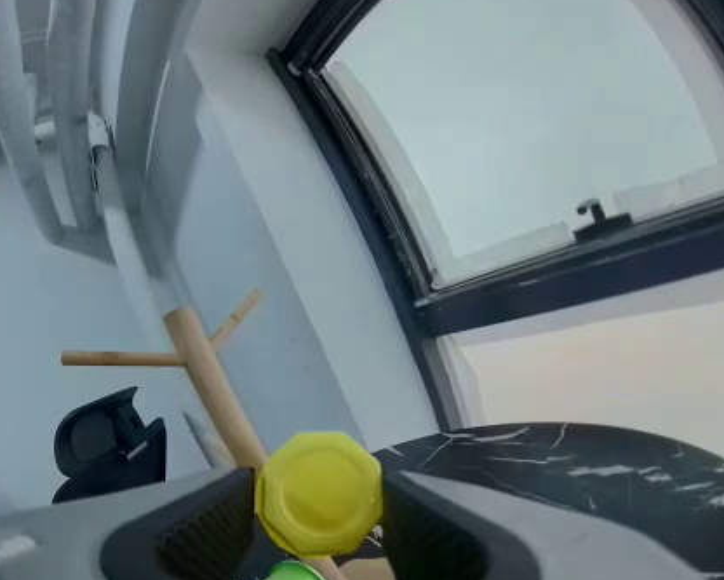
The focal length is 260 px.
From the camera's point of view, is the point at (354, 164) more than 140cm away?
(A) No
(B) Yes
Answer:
(A) No
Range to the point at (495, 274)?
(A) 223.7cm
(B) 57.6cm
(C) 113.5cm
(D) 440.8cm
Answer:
(B) 57.6cm
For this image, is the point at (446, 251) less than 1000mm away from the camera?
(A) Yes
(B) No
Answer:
(A) Yes
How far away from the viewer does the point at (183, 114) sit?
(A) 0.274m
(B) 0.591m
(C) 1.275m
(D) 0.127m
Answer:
(B) 0.591m
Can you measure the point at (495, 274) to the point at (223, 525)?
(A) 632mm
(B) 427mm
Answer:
(A) 632mm
